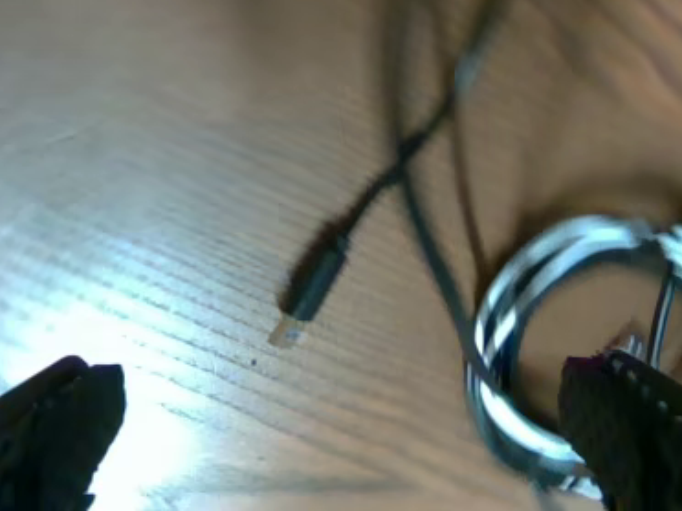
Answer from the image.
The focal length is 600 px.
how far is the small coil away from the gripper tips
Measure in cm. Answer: 17.2 cm
